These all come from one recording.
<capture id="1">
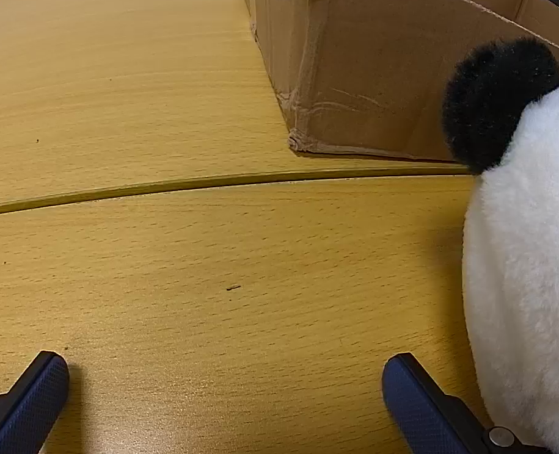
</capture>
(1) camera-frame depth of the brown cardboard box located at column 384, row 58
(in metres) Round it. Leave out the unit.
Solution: 0.14
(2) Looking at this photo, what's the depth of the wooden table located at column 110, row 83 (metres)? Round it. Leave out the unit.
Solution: 0.20
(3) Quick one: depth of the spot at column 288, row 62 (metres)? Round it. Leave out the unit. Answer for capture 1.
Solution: 0.16
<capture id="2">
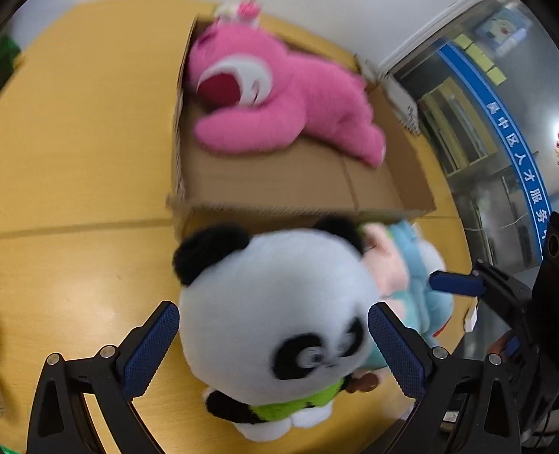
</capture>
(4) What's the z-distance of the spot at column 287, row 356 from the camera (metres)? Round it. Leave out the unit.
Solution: 0.11
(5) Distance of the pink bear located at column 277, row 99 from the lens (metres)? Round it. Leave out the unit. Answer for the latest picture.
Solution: 0.25
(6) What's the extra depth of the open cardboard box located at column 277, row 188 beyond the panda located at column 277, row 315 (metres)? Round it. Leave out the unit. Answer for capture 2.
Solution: 0.17
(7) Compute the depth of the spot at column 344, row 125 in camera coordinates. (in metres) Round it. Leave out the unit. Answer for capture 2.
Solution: 0.31
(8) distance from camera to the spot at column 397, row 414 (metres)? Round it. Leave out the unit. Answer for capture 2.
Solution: 0.27
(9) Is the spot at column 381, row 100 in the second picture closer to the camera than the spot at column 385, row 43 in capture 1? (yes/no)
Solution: No.
